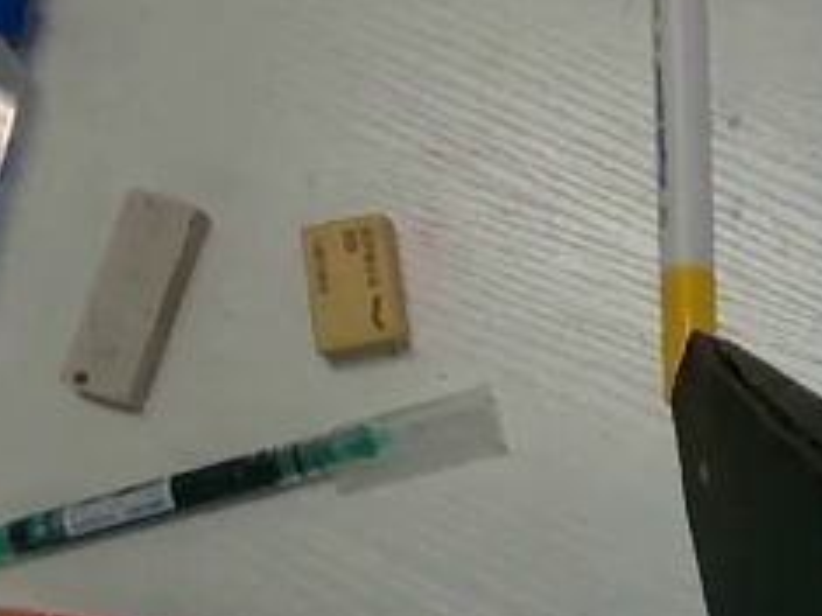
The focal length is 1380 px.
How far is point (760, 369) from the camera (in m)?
0.133
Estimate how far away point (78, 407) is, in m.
0.362
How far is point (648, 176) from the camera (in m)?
0.338
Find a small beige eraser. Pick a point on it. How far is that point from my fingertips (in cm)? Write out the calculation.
Where the fingertips would meet: pixel (306, 366), depth: about 14.9 cm
Small beige eraser: pixel (159, 236), depth: about 35.8 cm
Ahead = object depth - fingertip depth = 35.8 - 14.9 = 20.9 cm
Right of the fingertips: about -4.7 cm
Down from the fingertips: about -1.1 cm
Distance = sqrt(ahead^2 + right^2 + down^2) = sqrt(20.9^2 + (-4.7)^2 + (-1.1)^2) = 21.5 cm
